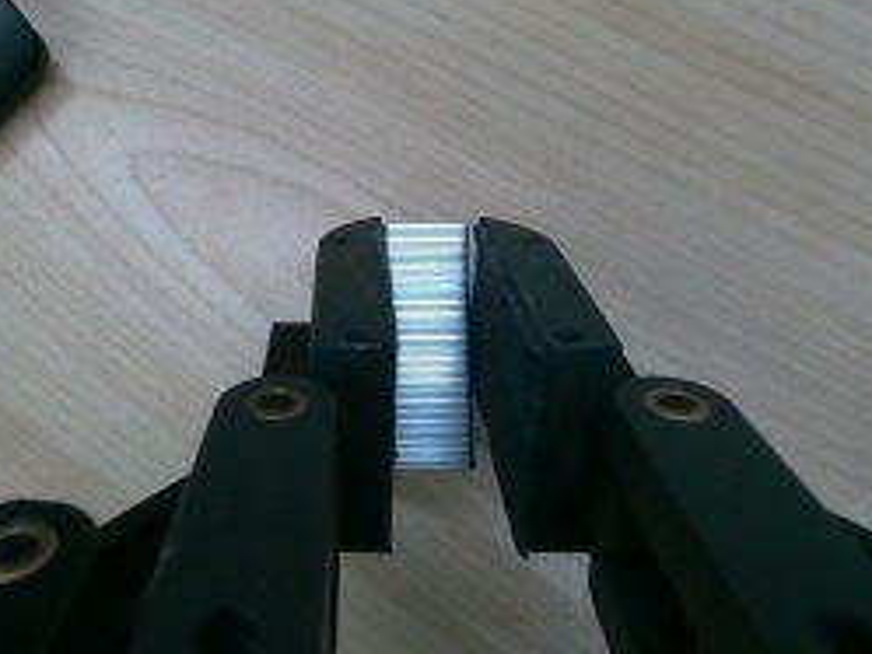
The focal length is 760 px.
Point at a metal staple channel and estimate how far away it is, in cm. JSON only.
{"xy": [421, 243], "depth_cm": 10.7}
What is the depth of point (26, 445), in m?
0.122
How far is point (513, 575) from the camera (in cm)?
11.2
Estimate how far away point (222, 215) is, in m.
0.136
